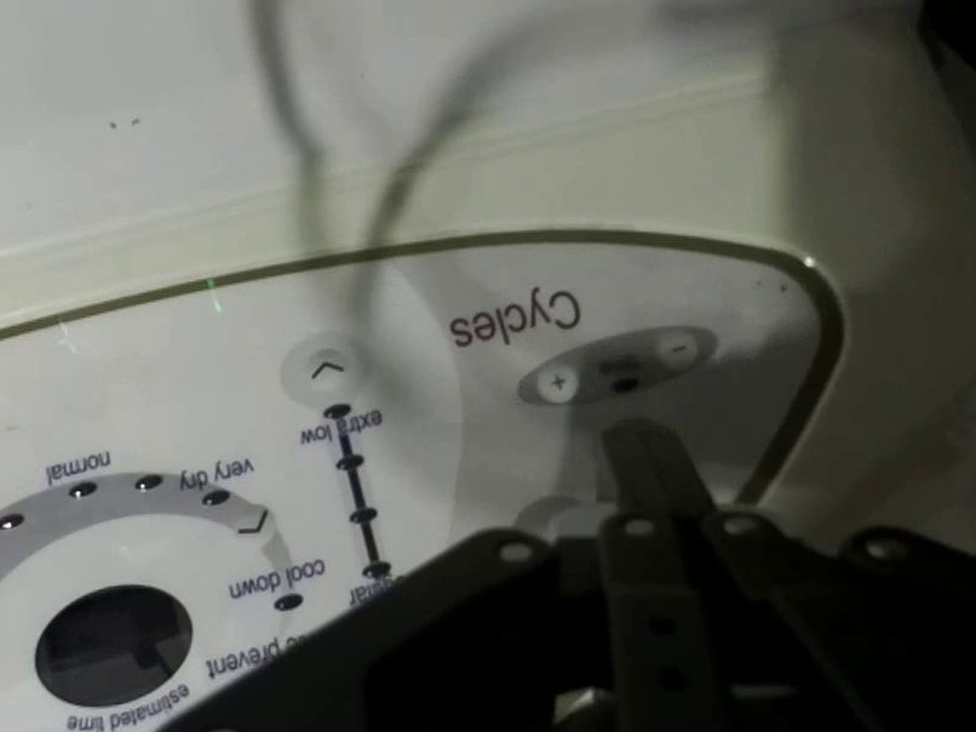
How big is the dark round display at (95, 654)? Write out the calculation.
Actual span ≈ 3.4 cm
Edges: (42, 682), (184, 610)
Apparent span = sqrt((184 - 42)^2 + (682 - 610)^2) = 159 px
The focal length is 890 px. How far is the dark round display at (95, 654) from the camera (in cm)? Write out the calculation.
Distance = focal length * actual span / apparent span = 890 * 3.4 / 159 = 19.0 cm
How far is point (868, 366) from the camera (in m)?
0.21
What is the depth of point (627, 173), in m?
0.23
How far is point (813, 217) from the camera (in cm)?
22.1
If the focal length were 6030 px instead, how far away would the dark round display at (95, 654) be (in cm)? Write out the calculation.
Distance = focal length * actual span / apparent span = 6030 * 3.4 / 159 = 128.9 cm
